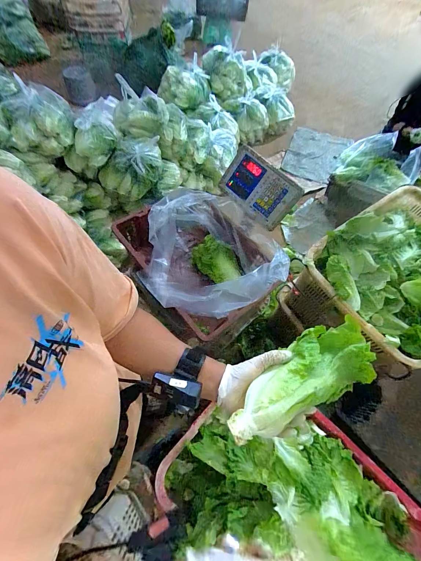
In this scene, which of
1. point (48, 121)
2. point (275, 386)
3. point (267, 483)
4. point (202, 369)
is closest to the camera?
point (275, 386)

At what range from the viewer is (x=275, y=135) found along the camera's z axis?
2307 mm

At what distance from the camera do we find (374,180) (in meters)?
1.605

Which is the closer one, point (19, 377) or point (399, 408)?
point (19, 377)

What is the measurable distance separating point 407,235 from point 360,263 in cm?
19.9

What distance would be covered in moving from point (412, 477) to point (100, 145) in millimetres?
1996

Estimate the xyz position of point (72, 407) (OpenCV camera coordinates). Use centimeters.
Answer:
(-12.4, 11.4, 22.3)

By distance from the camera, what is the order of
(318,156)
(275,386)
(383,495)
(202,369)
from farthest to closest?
(318,156) → (383,495) → (202,369) → (275,386)

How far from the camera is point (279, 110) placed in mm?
2055

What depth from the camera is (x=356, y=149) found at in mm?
1600

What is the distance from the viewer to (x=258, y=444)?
660mm

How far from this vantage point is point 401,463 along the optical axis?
1.018m

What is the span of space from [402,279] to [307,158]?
68.78 inches

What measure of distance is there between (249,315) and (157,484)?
775mm

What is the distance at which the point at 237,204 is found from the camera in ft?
2.548

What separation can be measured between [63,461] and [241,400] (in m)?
0.226

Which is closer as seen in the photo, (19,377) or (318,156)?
(19,377)

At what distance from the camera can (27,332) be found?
0.199m

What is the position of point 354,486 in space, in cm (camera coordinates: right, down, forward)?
(36.4, 52.3, 63.3)

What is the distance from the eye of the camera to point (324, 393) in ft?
1.110

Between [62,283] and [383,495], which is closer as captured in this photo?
[62,283]

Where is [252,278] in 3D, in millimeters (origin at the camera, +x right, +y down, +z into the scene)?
(96, -5, 570)

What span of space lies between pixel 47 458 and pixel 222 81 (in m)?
2.629
